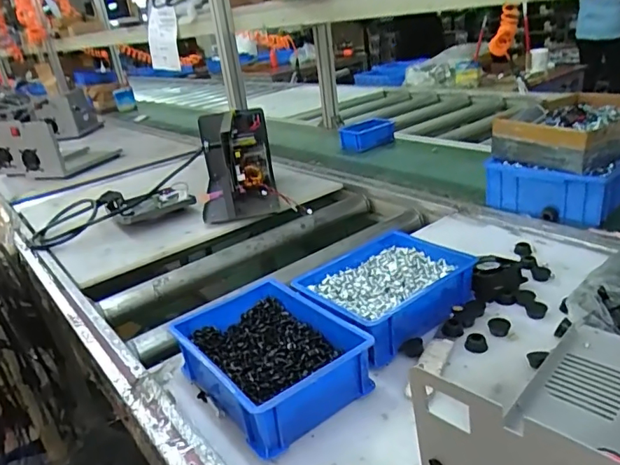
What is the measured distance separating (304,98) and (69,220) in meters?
1.710

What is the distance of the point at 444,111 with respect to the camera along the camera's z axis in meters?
1.947

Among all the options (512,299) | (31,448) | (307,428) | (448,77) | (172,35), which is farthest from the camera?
(448,77)

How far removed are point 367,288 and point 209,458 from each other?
278mm

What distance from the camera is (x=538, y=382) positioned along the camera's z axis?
0.468m

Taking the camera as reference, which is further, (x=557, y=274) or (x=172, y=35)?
(x=172, y=35)

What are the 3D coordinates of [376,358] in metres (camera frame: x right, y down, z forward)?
(0.074, 0.139, 0.556)

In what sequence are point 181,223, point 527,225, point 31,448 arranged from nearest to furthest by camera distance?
point 527,225, point 181,223, point 31,448

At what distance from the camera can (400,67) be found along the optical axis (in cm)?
248.3

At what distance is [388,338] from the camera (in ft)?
1.825

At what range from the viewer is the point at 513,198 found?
2.930 ft

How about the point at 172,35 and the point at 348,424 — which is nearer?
the point at 348,424

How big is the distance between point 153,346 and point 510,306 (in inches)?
18.93

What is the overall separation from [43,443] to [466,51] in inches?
92.54

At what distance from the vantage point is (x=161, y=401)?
55.1 cm

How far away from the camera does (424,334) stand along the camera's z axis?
0.601 meters

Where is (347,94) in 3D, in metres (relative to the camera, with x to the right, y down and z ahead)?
(0.181, -0.668, 2.429)

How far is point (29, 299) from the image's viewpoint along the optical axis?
1.078 m

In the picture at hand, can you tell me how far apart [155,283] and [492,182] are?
2.030 ft

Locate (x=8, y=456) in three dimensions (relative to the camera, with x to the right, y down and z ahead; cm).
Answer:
(-71.3, 52.9, 119.1)

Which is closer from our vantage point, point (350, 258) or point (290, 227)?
point (350, 258)

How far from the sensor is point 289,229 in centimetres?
104.1

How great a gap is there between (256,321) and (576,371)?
347mm
